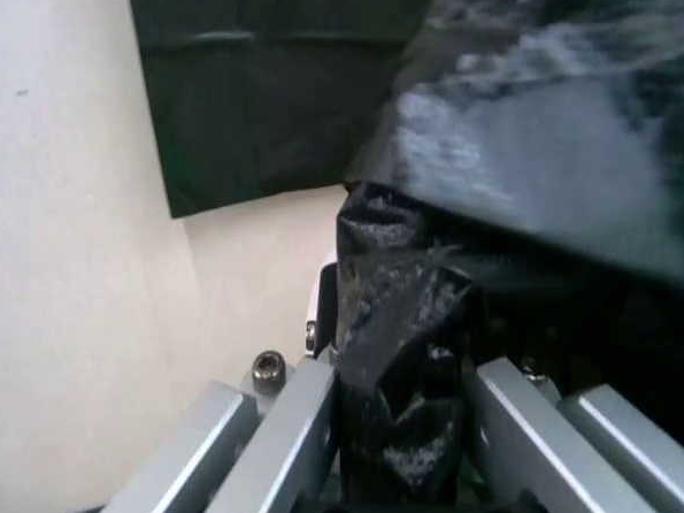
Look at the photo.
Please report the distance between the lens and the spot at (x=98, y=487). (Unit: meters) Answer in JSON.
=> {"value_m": 0.530}
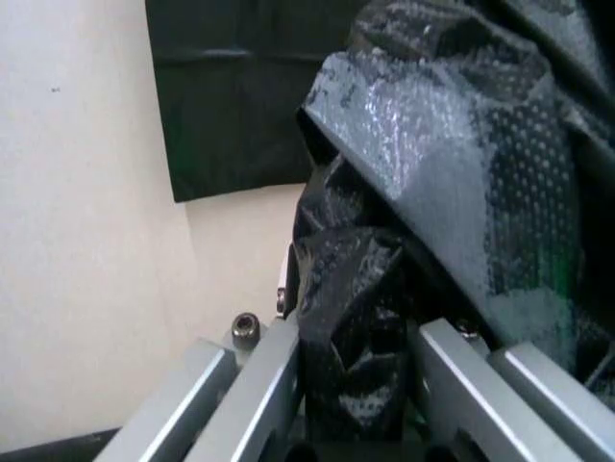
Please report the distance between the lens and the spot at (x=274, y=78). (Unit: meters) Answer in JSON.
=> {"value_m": 0.332}
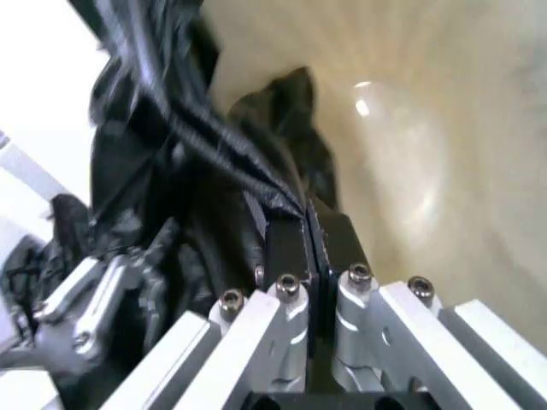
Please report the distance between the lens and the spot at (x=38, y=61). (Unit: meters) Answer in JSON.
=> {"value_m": 0.510}
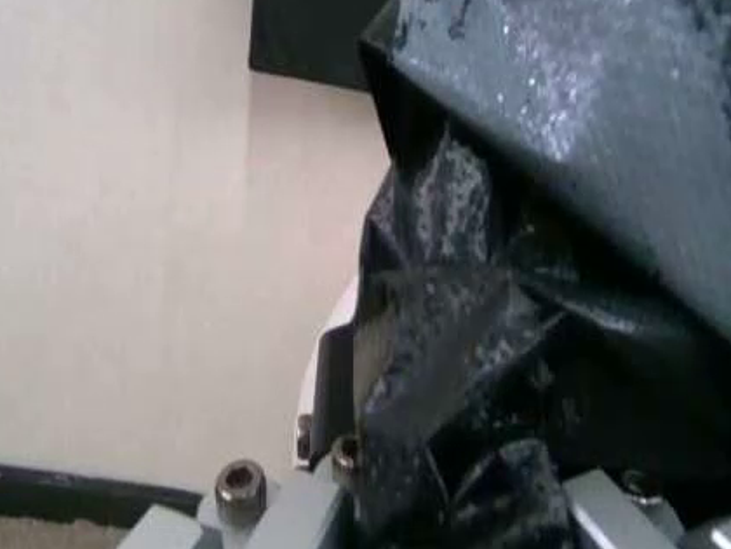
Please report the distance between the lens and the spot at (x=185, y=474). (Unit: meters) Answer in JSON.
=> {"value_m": 0.562}
